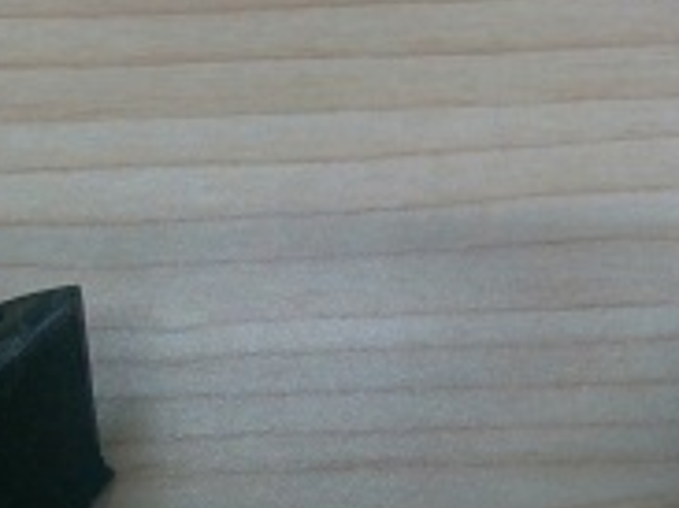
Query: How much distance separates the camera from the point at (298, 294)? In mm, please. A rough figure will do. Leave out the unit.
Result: 115
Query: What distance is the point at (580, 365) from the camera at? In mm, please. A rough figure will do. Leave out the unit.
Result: 109
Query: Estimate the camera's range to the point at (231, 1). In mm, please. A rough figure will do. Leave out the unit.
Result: 141
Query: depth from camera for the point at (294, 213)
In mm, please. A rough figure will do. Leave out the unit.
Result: 121
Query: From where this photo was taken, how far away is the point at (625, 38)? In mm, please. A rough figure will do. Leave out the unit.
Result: 135
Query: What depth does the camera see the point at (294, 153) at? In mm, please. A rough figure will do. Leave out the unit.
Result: 126
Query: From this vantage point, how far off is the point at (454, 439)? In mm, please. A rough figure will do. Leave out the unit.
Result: 104
